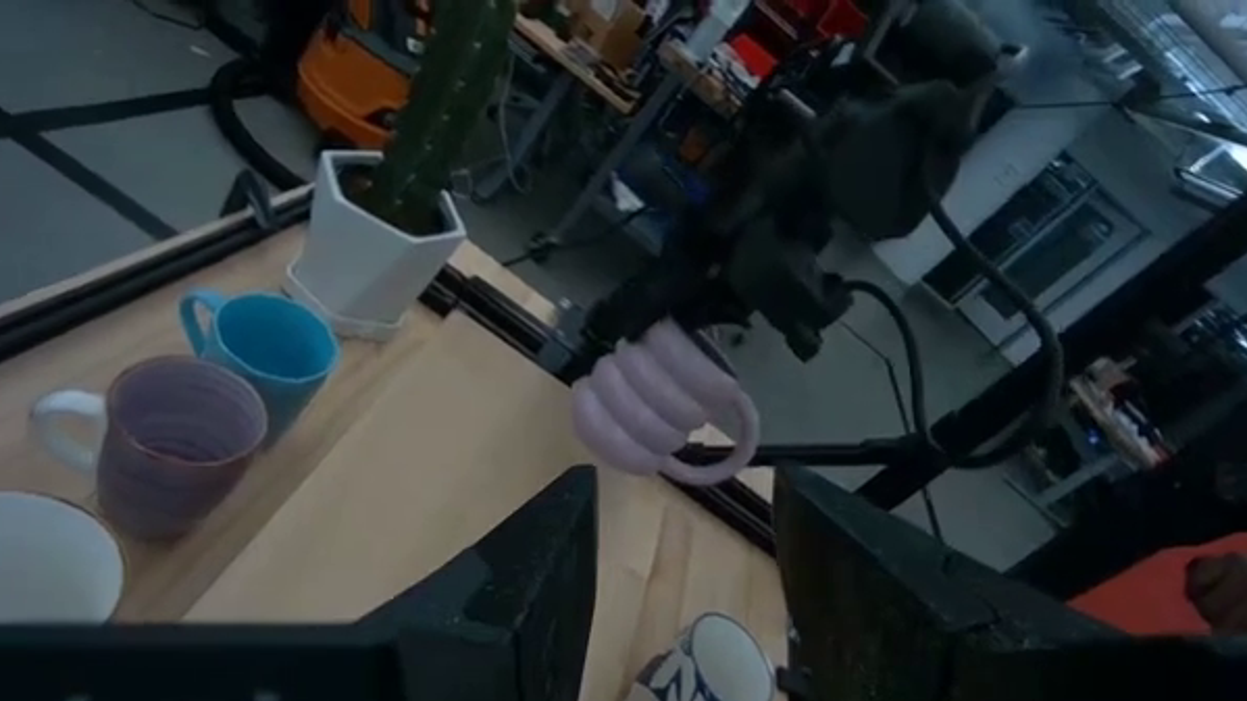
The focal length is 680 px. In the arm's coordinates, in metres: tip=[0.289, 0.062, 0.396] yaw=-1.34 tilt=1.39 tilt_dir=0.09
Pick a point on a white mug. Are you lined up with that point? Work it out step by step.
White mug: at (40, 552)
Going straight down, the gripper lands: below the image
Error right in the image: about -0.138 m
Error up in the image: about 0.130 m
Image right, in the arm's axes = (cos(yaw), sin(yaw)) = (cos(-1.34), sin(-1.34)) = (0.229, -0.973)
Image up, in the arm's axes = (-sin(yaw), cos(yaw)) = (0.973, 0.229)
Move = error right * image right + error up * image up = -0.138 * (0.229, -0.973) + 0.130 * (0.973, 0.229) = (0.095, 0.164) m
Target = tip + move = (0.289, 0.062) + (0.095, 0.164) = (0.384, 0.226) m
Distance to move = sqrt(0.095^2 + 0.164^2) = 0.190 m
Lined up (within 0.02 m)? 0.190 >= 0.02, so no
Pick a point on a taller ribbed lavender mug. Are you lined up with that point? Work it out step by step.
Taller ribbed lavender mug: at (175, 417)
Going straight down, the gripper lands: below the image
Error right in the image: about -0.147 m
Error up in the image: about 0.271 m
Image right, in the arm's axes = (cos(yaw), sin(yaw)) = (cos(-1.34), sin(-1.34)) = (0.229, -0.973)
Image up, in the arm's axes = (-sin(yaw), cos(yaw)) = (0.973, 0.229)
Move = error right * image right + error up * image up = -0.147 * (0.229, -0.973) + 0.271 * (0.973, 0.229) = (0.230, 0.205) m
Target = tip + move = (0.289, 0.062) + (0.230, 0.205) = (0.519, 0.267) m
Distance to move = sqrt(0.230^2 + 0.205^2) = 0.308 m
Lined up (within 0.02 m)? 0.308 >= 0.02, so no
